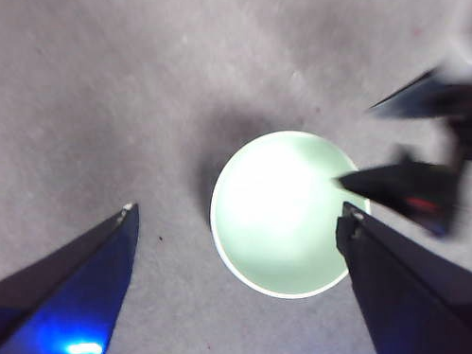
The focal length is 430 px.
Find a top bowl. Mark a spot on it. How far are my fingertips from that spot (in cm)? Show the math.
Where the fingertips would meet: pixel (239, 218), depth ~ 13.3 cm
Top bowl: pixel (280, 217), depth ~ 44.0 cm
Forward = object depth - fingertip depth = 44.0 - 13.3 = 30.7 cm
Right of the fingertips ~ 4.2 cm
Down from the fingertips ~ 6.1 cm
Total distance = sqrt(forward**2 + right**2 + down**2) = sqrt(30.7**2 + 4.2**2 + 6.1**2) = 31.6 cm
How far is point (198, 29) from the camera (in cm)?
49.9
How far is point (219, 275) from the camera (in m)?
0.426
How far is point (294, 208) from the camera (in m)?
0.442
